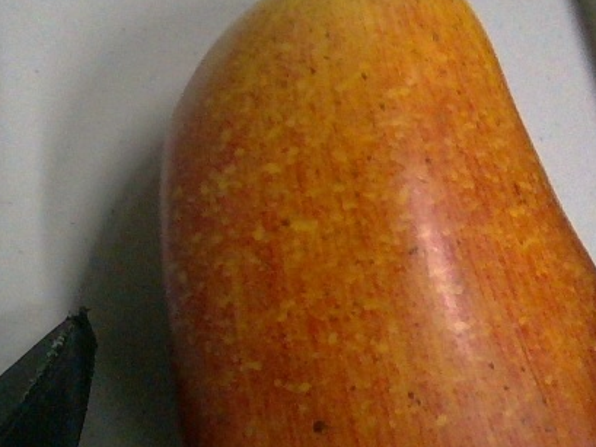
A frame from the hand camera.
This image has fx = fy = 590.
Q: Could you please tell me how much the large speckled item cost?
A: The photo can't show its price.
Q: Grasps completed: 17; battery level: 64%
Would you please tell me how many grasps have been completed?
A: 17 grasps have been completed.
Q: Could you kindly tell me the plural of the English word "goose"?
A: The plural of "goose" is "geese".
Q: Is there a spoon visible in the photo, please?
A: No, there is no spoon in view.
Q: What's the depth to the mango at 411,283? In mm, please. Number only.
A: 62
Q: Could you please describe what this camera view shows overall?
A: A close-up shows a smooth, rounded object that looks like a fruit, with mottled orange, yellow and red skin and small dark specks. It rests on a pale surface with a soft shadow to its left. A dark, pointed shape pokes in at the lower left corner.
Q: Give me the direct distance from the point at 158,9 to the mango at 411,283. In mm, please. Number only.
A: 80
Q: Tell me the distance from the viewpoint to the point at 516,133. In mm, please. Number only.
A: 73
